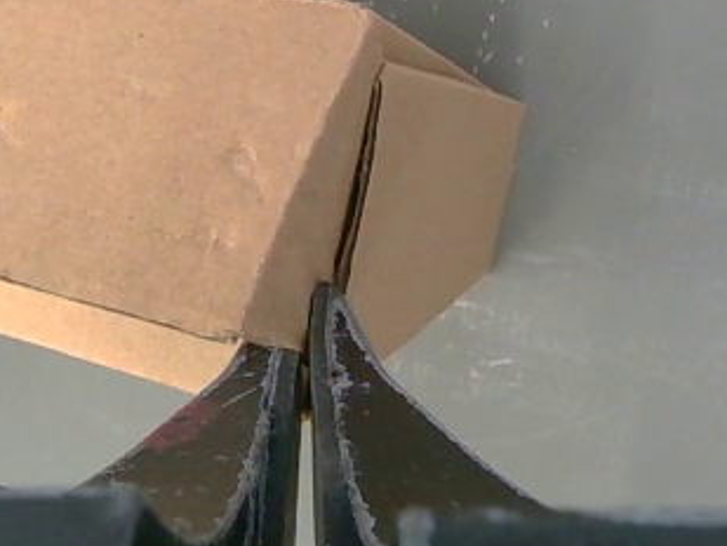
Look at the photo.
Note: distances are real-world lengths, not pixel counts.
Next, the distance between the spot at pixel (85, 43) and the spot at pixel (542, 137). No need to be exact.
19 cm.
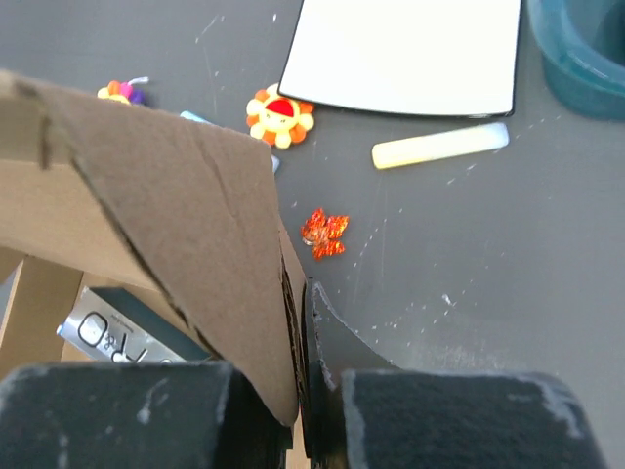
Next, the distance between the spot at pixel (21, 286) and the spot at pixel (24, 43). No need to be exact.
35 cm.
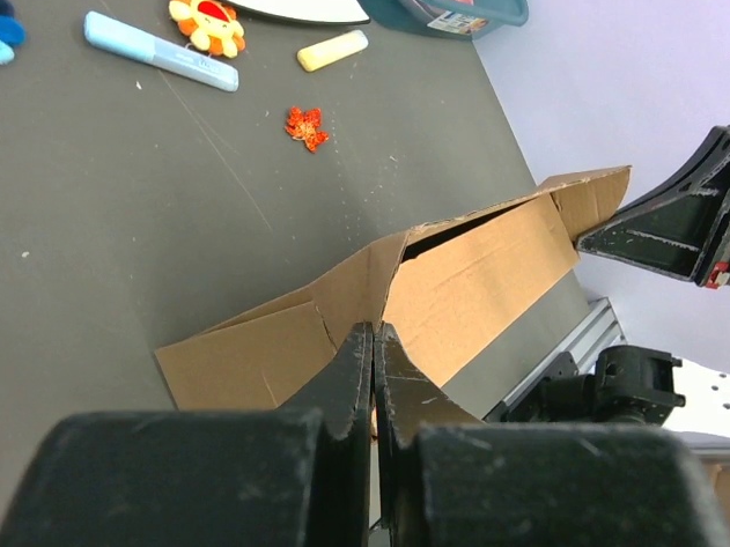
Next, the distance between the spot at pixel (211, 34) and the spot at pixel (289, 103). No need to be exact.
9 cm.
